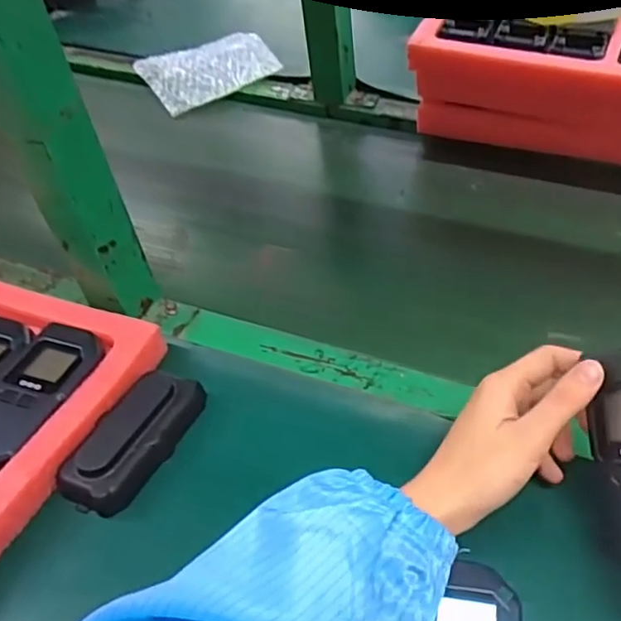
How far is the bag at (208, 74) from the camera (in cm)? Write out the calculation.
Endpoints: (152, 92), (266, 44)
Actual span ≈ 16.1 cm
Span in the image = sqrt((266 - 152)^2 + (92 - 44)^2) = 124 px
Focal length ≈ 630 px
Depth = focal length * actual span / span in the image = 630 * 16.1 / 124 = 81.8 cm
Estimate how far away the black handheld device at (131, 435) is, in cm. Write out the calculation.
Endpoints: (187, 378), (78, 505)
Actual span ≈ 11.4 cm
Span in the image = sqrt((187 - 78)^2 + (505 - 378)^2) = 167 px
Depth = focal length * actual span / span in the image = 630 * 11.4 / 167 = 43.0 cm
